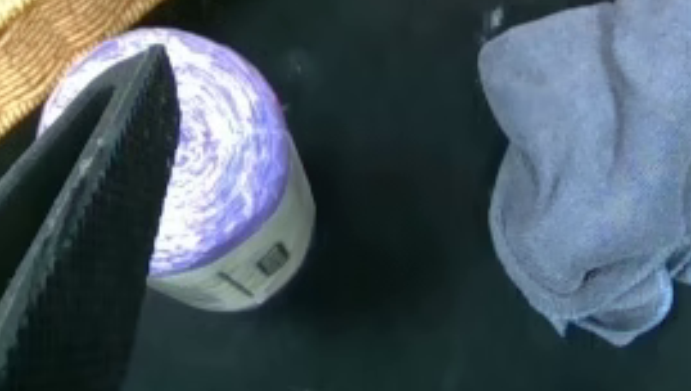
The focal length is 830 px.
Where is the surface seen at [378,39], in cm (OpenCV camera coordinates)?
(1.4, -6.3, 32.9)

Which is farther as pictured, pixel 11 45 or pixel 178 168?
pixel 11 45

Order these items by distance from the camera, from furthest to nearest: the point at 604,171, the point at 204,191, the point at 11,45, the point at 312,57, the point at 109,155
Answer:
1. the point at 312,57
2. the point at 11,45
3. the point at 604,171
4. the point at 204,191
5. the point at 109,155

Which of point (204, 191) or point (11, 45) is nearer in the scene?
point (204, 191)

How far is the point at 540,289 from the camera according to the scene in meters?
0.28

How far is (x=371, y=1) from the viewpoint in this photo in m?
0.33

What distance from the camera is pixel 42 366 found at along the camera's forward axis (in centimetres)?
8.2

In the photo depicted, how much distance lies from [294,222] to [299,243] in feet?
0.09

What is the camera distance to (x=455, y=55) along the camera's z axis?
1.075ft

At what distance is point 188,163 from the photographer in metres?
0.20

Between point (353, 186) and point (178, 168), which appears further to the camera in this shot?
point (353, 186)

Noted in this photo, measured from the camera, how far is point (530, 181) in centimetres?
27.9

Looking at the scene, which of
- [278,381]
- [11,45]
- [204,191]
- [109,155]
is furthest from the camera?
[278,381]

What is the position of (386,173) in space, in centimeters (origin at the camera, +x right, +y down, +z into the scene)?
(1.6, -0.9, 31.8)

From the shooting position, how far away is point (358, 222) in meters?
0.31

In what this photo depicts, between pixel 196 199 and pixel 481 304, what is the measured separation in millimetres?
140

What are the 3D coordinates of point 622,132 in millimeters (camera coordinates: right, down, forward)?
(91, -20, 265)

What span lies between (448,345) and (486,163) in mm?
69

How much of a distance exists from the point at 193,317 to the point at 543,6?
182mm

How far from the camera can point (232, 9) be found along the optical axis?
33.3 centimetres

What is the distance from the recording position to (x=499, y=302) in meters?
0.31

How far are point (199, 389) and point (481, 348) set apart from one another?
3.94 inches
